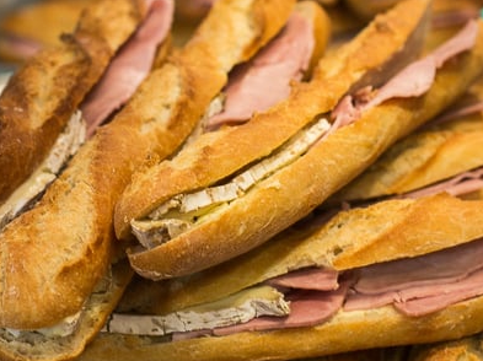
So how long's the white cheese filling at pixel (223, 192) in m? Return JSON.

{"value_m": 0.097}

